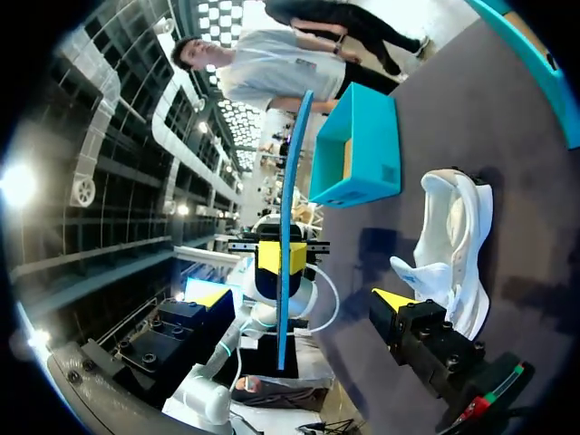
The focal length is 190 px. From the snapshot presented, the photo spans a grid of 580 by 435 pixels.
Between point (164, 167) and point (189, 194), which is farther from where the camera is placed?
point (189, 194)

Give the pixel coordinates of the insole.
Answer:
(288, 236)

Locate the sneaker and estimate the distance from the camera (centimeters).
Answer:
[449,244], 19.6 centimeters

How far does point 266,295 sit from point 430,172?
281mm

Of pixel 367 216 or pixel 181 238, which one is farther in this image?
pixel 181 238

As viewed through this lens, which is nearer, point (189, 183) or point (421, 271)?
point (421, 271)

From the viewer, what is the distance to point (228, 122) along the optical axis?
6916 millimetres

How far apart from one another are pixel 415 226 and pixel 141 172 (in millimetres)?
5737

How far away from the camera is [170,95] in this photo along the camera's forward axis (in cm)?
338.3

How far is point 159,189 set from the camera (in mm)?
4784

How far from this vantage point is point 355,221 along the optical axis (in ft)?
2.086

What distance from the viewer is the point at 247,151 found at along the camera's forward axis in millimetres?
7625

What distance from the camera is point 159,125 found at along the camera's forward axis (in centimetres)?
346.6

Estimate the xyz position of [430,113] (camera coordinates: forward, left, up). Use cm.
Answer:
(30.0, -28.3, 24.2)

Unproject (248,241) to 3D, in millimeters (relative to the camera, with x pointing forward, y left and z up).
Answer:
(245, 71, -25)

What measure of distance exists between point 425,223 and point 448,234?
0.039 meters

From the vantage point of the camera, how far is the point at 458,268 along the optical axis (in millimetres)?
149

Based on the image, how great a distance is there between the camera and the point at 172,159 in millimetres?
4879

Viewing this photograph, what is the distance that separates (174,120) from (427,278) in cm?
663.2
